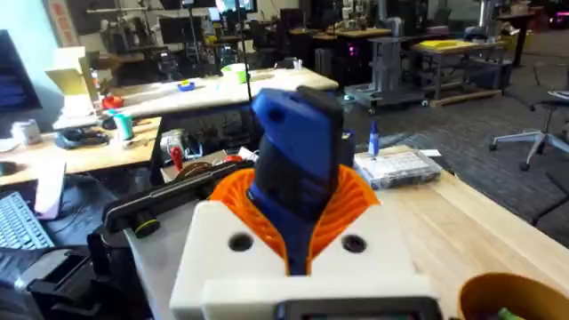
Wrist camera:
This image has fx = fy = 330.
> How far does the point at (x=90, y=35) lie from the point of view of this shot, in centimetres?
about 450.7cm
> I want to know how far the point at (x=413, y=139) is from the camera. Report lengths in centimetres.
about 330.3cm
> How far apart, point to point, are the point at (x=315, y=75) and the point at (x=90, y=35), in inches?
about 142.3in
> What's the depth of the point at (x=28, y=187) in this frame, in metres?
about 1.154m
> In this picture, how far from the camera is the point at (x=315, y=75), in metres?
about 2.716m
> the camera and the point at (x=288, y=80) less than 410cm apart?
yes
